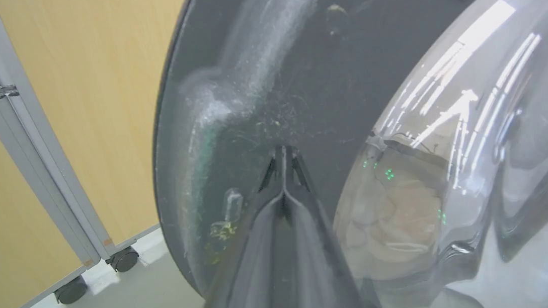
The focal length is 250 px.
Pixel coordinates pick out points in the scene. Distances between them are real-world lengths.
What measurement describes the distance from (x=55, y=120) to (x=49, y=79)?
0.065m

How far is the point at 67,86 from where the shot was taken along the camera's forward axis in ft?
1.307

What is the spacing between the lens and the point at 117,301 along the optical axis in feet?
1.953

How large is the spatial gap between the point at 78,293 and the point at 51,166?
363mm

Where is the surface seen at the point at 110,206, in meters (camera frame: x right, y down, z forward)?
(-0.335, 0.108, 0.523)

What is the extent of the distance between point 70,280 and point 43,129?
35.9 centimetres

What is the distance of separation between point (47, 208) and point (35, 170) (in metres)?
0.082

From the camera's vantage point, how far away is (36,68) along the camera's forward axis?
37.1 centimetres

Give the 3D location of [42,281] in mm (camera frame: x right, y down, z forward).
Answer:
(-458, 251, 497)

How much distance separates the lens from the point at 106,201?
20.09 inches

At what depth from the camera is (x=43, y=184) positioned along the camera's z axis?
1.374 ft

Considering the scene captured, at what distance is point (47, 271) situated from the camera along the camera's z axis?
19.51 inches

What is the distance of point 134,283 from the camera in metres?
0.631

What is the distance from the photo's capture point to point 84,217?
0.491m

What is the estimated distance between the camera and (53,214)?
1.485ft

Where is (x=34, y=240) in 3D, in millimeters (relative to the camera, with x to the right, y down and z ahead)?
(-429, 155, 451)

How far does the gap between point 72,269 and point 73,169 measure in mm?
249
